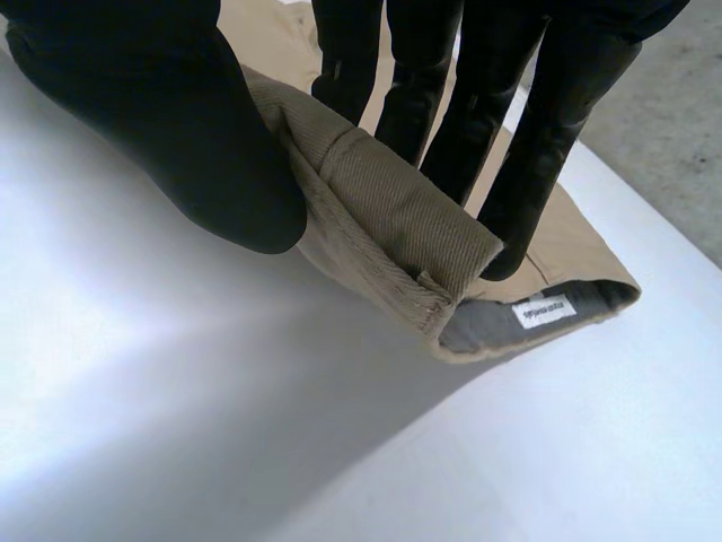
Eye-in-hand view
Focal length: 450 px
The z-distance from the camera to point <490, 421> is 31 centimetres.
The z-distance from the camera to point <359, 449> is 27 centimetres.
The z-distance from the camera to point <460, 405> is 30 centimetres.
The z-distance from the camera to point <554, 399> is 33 centimetres.
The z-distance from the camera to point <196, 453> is 24 centimetres.
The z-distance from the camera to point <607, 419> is 34 centimetres.
